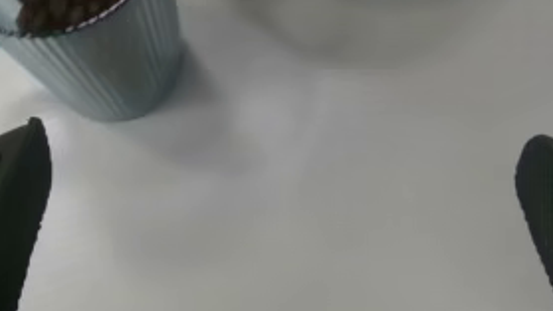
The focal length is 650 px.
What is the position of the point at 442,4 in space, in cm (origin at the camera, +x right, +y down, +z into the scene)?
(8.6, -7.8, 34.4)

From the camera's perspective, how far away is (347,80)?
1.087ft

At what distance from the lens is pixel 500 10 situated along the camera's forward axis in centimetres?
34.3

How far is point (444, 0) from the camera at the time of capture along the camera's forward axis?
34.4 cm

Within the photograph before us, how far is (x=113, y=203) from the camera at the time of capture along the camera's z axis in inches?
12.27

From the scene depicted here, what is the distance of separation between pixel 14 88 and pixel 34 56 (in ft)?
0.327

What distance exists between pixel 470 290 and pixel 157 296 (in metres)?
0.146

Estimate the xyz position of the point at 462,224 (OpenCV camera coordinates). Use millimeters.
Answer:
(88, 33, 310)

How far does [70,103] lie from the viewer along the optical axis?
1.006 feet

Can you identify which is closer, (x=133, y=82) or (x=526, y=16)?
(x=133, y=82)

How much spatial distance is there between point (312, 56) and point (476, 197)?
10.7 centimetres

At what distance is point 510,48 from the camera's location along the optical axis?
0.337 meters

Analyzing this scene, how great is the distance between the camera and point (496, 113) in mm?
326

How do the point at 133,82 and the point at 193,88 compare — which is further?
the point at 193,88

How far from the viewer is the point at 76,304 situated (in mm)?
298

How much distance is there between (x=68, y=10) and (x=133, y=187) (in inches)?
3.50

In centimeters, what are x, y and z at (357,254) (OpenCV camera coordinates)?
(3.8, 4.7, 30.6)

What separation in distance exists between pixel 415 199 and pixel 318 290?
0.211 feet

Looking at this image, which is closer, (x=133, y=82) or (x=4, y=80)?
(x=133, y=82)

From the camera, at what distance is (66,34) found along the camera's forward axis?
22.0cm

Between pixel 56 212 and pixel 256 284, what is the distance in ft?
0.343
